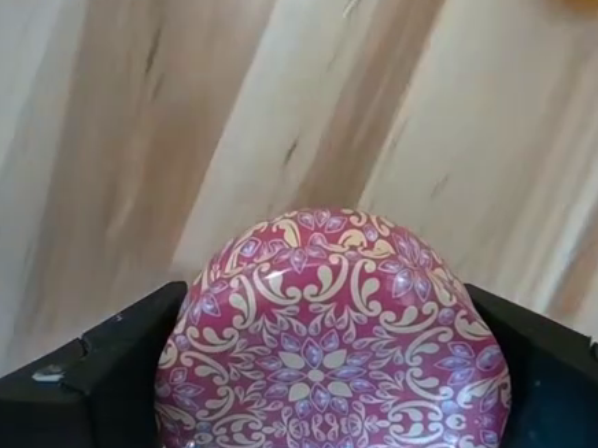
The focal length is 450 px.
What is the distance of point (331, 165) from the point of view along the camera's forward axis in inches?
4.98

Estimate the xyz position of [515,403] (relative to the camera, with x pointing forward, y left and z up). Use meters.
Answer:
(0.080, -0.039, -0.032)

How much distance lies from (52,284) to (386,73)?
0.105 m

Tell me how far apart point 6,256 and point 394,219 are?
10.5cm

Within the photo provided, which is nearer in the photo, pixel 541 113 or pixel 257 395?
pixel 257 395

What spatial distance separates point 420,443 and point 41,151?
99mm

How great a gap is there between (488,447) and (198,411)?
1.92 inches

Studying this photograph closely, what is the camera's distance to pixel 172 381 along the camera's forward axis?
7.1 centimetres

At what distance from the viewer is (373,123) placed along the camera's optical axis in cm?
12.9

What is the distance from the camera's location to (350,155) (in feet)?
0.420

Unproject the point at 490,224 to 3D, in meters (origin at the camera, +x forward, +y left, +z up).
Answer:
(0.150, -0.063, 0.000)

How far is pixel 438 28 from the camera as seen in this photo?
13.0cm

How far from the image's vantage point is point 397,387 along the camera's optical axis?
69mm

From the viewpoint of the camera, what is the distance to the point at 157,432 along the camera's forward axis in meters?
0.082

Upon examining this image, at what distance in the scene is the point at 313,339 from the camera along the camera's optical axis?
68 millimetres

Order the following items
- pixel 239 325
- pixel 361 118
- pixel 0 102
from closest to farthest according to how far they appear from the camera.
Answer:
pixel 239 325 → pixel 0 102 → pixel 361 118

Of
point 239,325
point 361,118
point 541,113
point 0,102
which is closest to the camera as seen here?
point 239,325

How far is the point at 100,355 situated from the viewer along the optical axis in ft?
0.220

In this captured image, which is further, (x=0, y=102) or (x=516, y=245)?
(x=516, y=245)

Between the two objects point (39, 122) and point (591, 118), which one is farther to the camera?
point (591, 118)

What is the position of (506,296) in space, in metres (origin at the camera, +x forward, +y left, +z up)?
(0.158, -0.073, -0.026)

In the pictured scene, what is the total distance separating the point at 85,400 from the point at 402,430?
0.157 ft

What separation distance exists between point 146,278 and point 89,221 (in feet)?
0.066
